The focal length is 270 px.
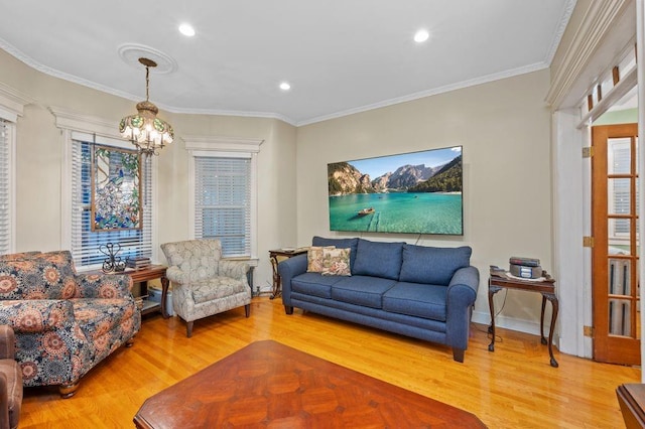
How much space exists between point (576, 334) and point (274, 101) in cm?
411

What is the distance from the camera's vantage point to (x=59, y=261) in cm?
246

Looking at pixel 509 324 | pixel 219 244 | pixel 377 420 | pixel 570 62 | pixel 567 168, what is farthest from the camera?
pixel 219 244

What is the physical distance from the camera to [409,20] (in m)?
2.19

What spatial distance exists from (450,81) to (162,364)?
410 centimetres

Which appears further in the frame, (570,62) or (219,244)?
(219,244)

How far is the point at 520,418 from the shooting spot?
5.62ft

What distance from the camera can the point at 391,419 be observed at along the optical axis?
1126mm

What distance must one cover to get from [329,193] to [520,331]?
287cm

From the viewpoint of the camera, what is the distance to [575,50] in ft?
6.20

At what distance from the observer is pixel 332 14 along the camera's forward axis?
2119mm

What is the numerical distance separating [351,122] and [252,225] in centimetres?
216

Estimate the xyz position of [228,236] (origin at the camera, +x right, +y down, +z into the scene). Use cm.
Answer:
(-144, 33, 419)

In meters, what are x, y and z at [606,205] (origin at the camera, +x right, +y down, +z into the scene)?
(2.36, -0.07, 2.28)

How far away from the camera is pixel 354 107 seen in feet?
12.9

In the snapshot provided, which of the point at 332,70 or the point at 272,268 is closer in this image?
the point at 332,70

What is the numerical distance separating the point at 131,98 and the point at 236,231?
219 cm

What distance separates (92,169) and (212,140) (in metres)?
1.47

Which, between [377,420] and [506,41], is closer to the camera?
[377,420]

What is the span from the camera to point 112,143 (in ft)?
11.0

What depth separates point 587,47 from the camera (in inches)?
68.1

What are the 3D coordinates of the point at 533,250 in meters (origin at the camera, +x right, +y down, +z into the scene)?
(2.21, 0.37, 2.86)

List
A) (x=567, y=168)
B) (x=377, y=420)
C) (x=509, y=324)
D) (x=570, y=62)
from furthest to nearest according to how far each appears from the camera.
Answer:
(x=509, y=324), (x=567, y=168), (x=570, y=62), (x=377, y=420)
